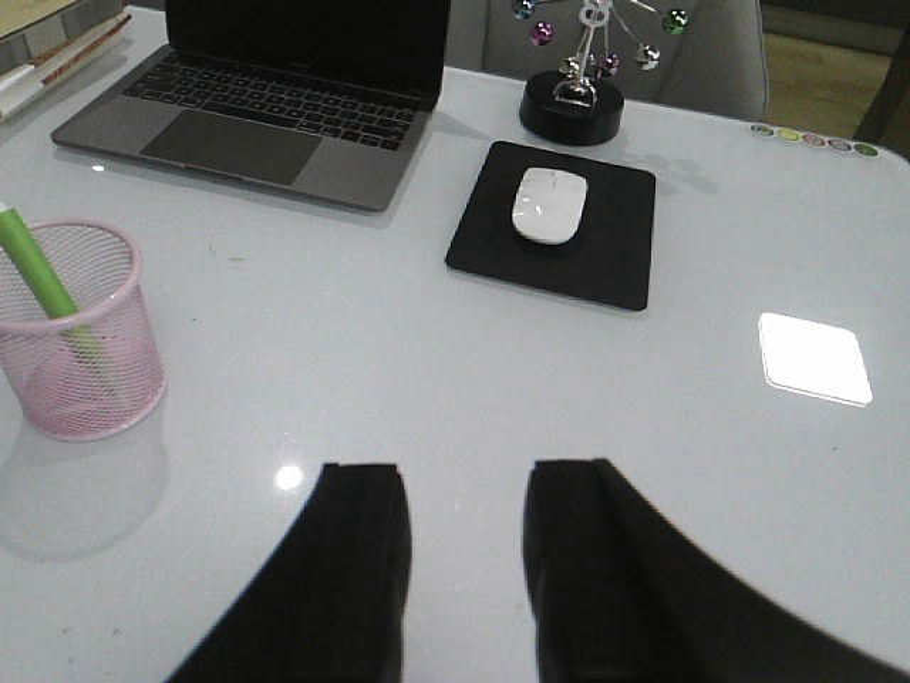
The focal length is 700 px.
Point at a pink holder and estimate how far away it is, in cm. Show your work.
Location: (83, 370)
Edges: (54, 221), (95, 439)
Apparent size = √((95 - 54)² + (439 - 221)²) = 222 px
Physical size ≈ 12.8 cm
Depth = focal length · physical size / apparent size = 700 · 12.8 / 222 = 40.4 cm
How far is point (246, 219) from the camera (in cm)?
57.7
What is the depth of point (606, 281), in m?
0.57
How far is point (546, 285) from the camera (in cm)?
55.4
